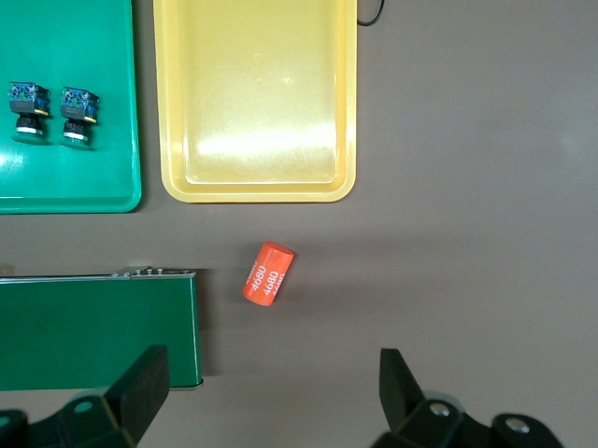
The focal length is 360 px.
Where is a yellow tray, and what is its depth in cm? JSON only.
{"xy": [256, 74], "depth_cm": 50.0}
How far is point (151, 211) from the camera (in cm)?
52.4
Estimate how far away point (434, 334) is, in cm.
54.2
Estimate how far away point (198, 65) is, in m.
0.499
